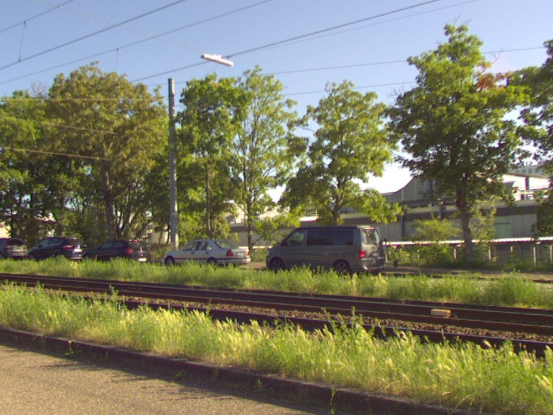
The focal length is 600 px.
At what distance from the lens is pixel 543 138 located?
2431cm

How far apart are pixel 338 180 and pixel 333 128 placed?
5.33 meters

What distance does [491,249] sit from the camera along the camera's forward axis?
2733cm

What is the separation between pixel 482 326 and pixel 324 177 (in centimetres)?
2431

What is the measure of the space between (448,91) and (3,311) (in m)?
21.5

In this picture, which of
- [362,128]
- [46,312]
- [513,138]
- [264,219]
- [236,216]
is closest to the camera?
[46,312]

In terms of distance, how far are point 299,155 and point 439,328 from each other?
27620 millimetres

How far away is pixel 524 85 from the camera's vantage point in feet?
82.6

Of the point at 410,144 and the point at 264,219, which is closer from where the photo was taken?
the point at 410,144

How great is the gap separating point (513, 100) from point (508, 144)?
199 centimetres

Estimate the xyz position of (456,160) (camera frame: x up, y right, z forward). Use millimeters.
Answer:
(1970, 7741, 27021)

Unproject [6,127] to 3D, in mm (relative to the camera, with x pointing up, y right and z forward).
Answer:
(6245, -21651, 45916)

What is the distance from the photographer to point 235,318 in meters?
10.6

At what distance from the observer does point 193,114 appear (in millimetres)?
34688

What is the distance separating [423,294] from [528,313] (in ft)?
9.01

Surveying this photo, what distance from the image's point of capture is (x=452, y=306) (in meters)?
12.3

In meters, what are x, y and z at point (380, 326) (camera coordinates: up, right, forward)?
(-1.80, 1.60, 9.46)

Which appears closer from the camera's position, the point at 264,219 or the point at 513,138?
the point at 513,138

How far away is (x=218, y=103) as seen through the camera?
117 ft

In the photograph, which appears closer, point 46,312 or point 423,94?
point 46,312

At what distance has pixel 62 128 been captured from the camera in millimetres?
35512

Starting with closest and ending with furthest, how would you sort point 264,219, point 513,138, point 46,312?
1. point 46,312
2. point 513,138
3. point 264,219

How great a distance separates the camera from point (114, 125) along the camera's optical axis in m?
39.2
